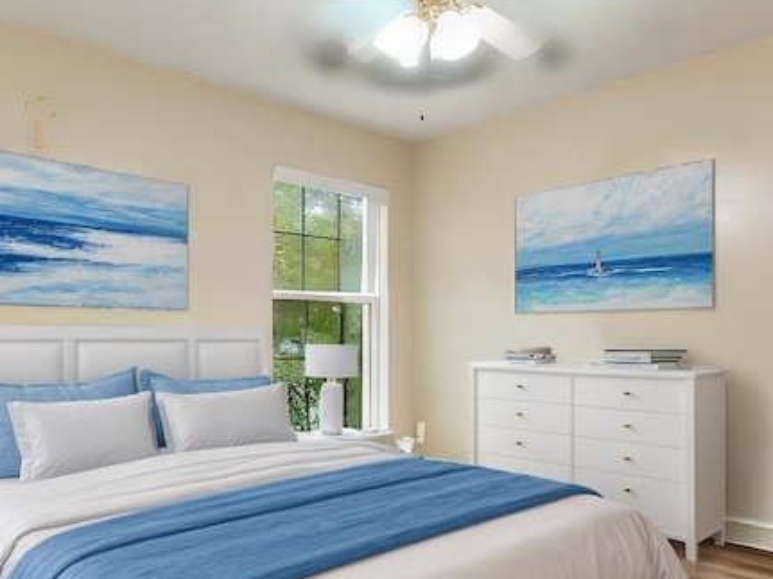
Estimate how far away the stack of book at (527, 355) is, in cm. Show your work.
Endpoints: (504, 357), (555, 354)
True size ≈ 31.6 cm
Size in pixels = sqrt((555 - 504)^2 + (357 - 354)^2) = 51 px
Focal length ≈ 670 px
Distance = focal length * true size / size in pixels = 670 * 31.6 / 51 = 415.1 cm
